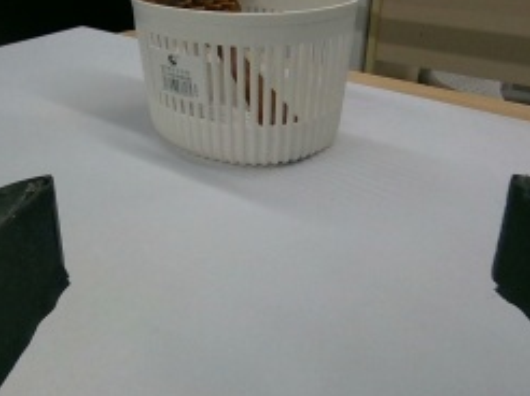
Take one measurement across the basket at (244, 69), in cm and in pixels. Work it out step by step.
Real span ≈ 14.2 cm
Opposite edges: (140, 57), (355, 20)
Apparent span = √((355 − 140)² + (57 − 20)²) = 218 px
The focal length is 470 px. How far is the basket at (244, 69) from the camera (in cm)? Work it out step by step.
Depth = focal length × real span / apparent span = 470 × 14.2 / 218 = 30.6 cm
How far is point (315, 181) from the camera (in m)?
0.30
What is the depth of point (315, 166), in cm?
31.4
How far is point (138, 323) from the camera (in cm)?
19.7
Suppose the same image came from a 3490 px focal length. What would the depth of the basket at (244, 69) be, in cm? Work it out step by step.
Depth = focal length × real span / apparent span = 3490 × 14.2 / 218 = 227.3 cm
